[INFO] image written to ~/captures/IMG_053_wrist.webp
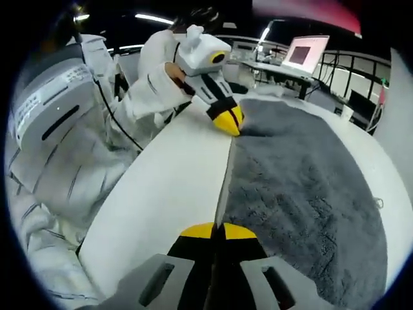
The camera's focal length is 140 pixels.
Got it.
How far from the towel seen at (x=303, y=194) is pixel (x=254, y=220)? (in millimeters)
78
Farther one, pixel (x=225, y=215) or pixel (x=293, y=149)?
pixel (x=293, y=149)
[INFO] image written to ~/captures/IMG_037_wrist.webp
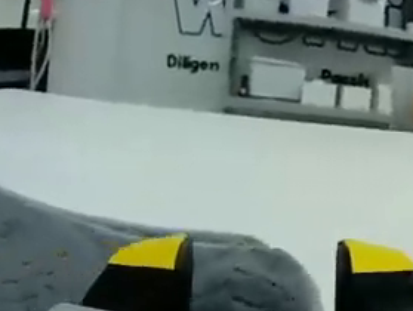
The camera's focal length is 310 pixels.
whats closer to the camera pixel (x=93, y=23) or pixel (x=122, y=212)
pixel (x=122, y=212)
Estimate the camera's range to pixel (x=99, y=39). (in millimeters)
2559
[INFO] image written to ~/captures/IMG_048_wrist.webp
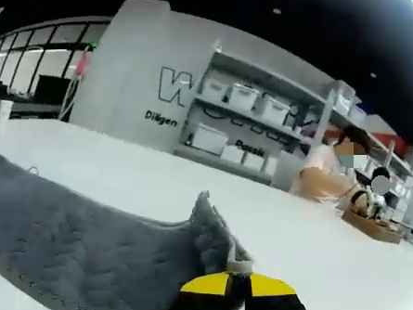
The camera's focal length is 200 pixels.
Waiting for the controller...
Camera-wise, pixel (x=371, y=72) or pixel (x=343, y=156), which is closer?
pixel (x=343, y=156)
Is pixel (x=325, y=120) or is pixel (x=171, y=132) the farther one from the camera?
pixel (x=171, y=132)
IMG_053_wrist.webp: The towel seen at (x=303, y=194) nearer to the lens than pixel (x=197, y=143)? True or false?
True.
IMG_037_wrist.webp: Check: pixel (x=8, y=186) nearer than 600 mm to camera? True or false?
True.
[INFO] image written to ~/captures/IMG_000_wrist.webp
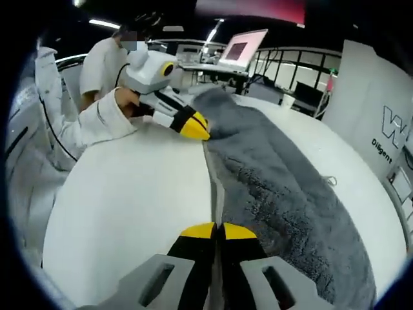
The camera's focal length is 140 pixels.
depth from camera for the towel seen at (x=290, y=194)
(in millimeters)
148
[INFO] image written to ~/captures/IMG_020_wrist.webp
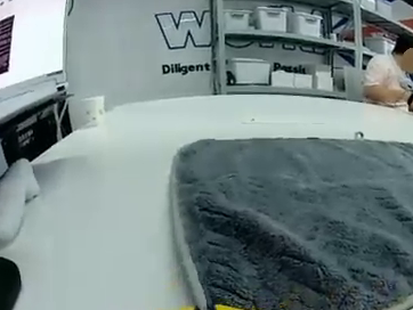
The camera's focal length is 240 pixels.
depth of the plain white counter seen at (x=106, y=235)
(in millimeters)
178
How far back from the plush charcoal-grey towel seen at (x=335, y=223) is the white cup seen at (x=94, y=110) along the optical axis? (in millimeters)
465
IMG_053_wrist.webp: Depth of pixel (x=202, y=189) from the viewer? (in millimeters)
154
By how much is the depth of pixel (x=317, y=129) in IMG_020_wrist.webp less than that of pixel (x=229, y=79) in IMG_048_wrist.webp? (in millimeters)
2075
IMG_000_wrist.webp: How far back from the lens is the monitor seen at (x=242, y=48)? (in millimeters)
484
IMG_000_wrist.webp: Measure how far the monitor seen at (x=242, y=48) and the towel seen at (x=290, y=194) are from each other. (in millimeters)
670
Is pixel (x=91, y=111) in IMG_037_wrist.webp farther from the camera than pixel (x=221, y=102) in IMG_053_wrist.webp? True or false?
True.
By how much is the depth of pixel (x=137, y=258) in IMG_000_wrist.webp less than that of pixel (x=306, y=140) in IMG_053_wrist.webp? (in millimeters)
158
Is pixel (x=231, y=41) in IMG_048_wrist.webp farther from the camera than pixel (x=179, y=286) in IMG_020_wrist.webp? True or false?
True.
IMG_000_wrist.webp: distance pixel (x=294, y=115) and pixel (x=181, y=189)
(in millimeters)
718
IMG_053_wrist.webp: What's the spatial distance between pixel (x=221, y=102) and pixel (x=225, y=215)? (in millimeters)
175
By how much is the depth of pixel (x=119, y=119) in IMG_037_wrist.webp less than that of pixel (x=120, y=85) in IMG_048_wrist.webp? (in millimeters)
1778
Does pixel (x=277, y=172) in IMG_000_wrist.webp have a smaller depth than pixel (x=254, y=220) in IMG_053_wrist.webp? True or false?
False.
